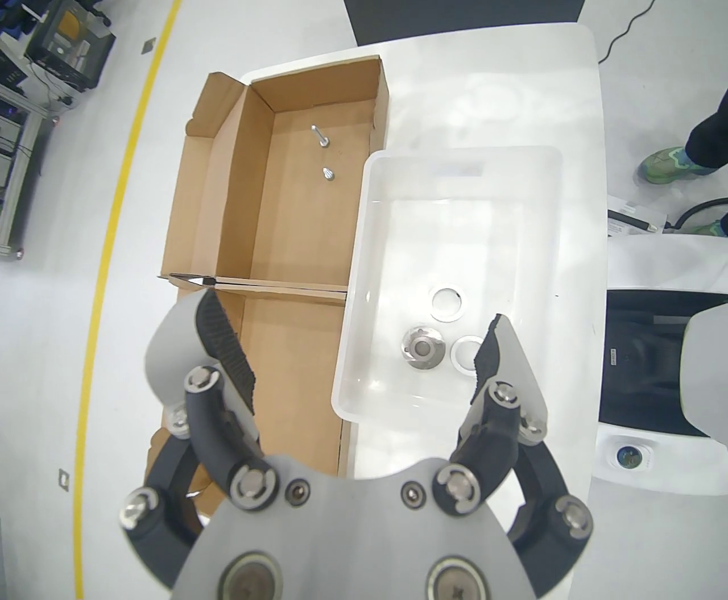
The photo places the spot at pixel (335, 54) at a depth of 444 mm.
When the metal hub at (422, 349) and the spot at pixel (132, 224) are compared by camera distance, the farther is the spot at pixel (132, 224).
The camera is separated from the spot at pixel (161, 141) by 1568 mm.
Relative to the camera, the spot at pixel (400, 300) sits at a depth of 373 mm.
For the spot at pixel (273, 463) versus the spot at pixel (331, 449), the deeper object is the spot at pixel (331, 449).
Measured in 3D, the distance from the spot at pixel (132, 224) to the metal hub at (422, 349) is 1944 mm.
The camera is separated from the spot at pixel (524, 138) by 347 mm.
